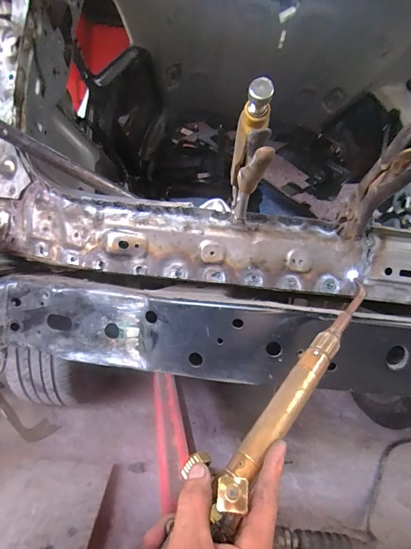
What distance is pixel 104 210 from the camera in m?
0.456

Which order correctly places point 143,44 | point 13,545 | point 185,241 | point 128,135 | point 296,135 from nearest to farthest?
point 185,241 < point 13,545 < point 143,44 < point 296,135 < point 128,135

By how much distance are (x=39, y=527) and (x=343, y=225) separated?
38.54 inches

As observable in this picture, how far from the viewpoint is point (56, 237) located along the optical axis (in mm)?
480

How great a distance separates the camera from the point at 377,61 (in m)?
1.672

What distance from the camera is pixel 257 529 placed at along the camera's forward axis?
8.51 inches

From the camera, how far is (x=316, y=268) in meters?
0.447

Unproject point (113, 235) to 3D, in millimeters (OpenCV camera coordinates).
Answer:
(-132, -57, 454)

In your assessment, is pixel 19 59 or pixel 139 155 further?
pixel 139 155

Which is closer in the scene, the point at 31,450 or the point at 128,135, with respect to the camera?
the point at 31,450

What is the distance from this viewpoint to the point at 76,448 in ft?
3.569

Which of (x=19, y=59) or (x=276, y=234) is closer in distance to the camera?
(x=276, y=234)

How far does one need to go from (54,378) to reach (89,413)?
29.4 cm

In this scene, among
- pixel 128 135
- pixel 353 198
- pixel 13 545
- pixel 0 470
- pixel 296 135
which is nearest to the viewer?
pixel 353 198

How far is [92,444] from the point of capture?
111.5cm

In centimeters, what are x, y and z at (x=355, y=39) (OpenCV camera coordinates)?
(76.5, -119.0, 160.2)

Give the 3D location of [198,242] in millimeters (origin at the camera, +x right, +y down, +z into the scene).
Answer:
(-10, -45, 442)

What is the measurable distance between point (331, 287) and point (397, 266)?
0.323ft

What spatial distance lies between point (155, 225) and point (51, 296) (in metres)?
0.188

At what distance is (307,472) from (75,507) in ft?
2.432

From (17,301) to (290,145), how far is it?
190.7 cm

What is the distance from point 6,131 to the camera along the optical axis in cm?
47.1

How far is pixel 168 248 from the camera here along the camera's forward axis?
44.9 centimetres
